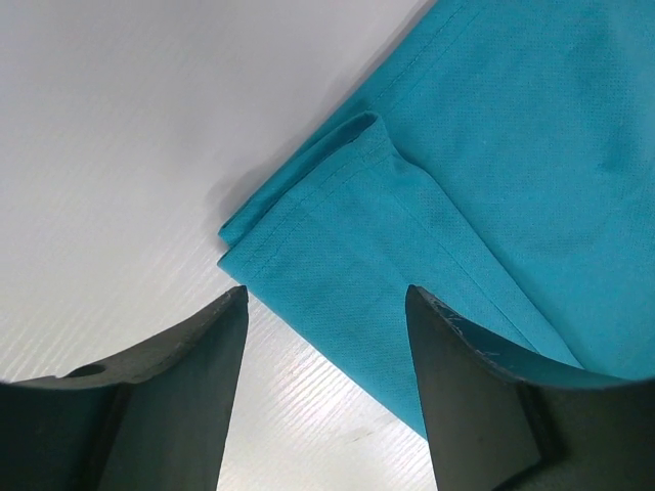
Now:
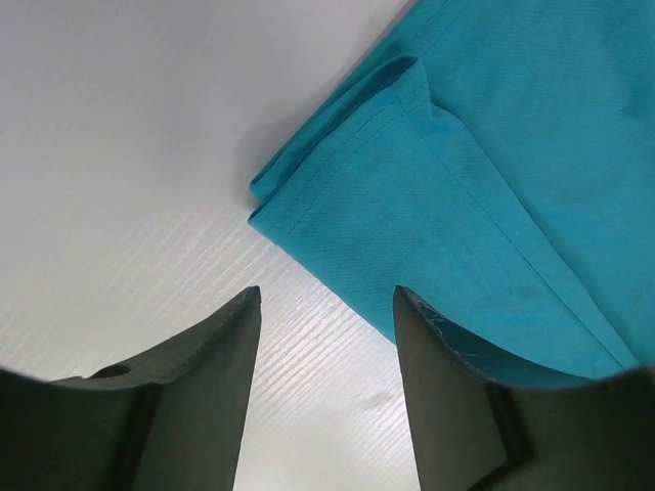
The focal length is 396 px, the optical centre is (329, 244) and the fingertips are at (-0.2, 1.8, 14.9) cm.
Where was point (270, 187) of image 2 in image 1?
[237, 232]
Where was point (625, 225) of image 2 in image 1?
[609, 278]
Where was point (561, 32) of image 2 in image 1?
[533, 88]
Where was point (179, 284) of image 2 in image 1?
[156, 321]
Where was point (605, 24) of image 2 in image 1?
[579, 80]
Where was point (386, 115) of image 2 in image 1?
[350, 168]
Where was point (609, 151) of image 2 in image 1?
[588, 205]
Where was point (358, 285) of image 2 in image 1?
[323, 329]
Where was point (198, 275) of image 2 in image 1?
[173, 312]
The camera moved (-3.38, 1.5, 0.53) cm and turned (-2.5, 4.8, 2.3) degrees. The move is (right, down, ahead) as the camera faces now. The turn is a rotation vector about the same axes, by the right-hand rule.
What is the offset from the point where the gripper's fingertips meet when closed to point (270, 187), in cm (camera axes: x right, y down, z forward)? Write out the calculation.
In image 1: (237, 232)
Lens distortion: small
Without the rotation = (237, 232) rotated by (2.5, -4.8, -2.3) degrees = (200, 219)
Parallax in x = 200 - 270 = -70 px
Pixels from centre = 200 - 329 = -129 px
Depth = (focal length * move right - pixels from centre * move ahead) / parallax = (396 * (-3.38) - (-129) * 0.53) / (-70) = (-1338.48 - (-68.37)) / (-70) = -1270.11 / (-70) = 18.1 cm
Right of the camera = (x - centre x) * depth / focal length = (270 - 329) * 18.1 / 396 = -2.7 cm
Down from the camera = (y - centre y) * depth / focal length = (187 - 244) * 18.1 / 396 = -2.6 cm
From the fingertips = (right, down, depth) - fingertips = (-2.7, -2.6, 18.1) - (-0.2, 1.8, 14.9) = (-2.5, -4.4, 3.2) cm
Between the fingers? no
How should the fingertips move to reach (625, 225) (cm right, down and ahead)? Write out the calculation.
In image 1: (609, 278)
Lens distortion: small
Without the rotation = (609, 278) rotated by (2.5, -4.8, -2.3) degrees = (562, 249)
Parallax in x = 562 - 625 = -63 px
Pixels from centre = 562 - 329 = 233 px
Depth = (focal length * move right - pixels from centre * move ahead) / parallax = (396 * (-3.38) - 233 * 0.53) / (-63) = (-1338.48 - 123.49) / (-63) = -1461.97 / (-63) = 23.2 cm
Right of the camera ≈ 17.7 cm
Down from the camera ≈ -1.1 cm
From the fingertips = (right, down, depth) - fingertips = (17.7, -1.1, 23.2) - (-0.2, 1.8, 14.9) = (17.9, -2.9, 8.3) cm
Between the fingers? no
